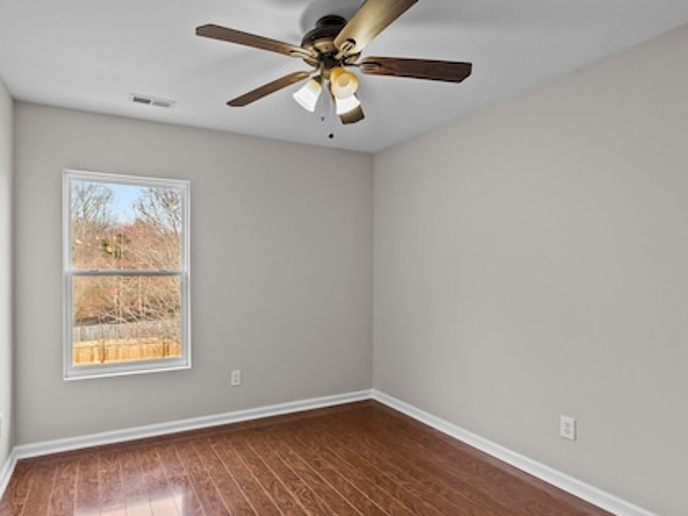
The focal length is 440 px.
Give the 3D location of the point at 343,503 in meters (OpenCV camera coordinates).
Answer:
(-0.02, 1.40, 2.45)

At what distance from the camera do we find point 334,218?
427cm

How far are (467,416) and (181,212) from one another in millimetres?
2784

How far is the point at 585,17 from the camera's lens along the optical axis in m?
2.27

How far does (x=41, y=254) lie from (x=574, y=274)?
11.6 ft

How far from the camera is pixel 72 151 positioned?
3010 mm

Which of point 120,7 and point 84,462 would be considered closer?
point 120,7

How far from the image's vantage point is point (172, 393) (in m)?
3.35

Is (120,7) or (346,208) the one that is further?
(346,208)

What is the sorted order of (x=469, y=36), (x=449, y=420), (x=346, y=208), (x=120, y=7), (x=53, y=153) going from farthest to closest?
(x=346, y=208), (x=449, y=420), (x=53, y=153), (x=469, y=36), (x=120, y=7)

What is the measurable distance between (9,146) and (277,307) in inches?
92.5

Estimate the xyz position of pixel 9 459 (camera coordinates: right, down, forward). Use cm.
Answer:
(-222, 133, 259)

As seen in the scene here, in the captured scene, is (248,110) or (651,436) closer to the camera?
(651,436)

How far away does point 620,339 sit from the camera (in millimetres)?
2585

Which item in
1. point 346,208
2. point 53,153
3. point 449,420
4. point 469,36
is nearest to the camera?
point 469,36

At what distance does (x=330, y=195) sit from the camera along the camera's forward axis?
13.9 feet

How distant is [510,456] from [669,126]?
2181mm

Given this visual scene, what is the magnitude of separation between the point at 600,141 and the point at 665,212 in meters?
0.54

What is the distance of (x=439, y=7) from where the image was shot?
6.91 ft

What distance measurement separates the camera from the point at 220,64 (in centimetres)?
251

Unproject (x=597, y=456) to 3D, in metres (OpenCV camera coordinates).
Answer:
(1.42, 1.14, 2.64)

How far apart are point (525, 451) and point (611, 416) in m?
0.66

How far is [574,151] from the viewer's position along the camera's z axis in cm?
284
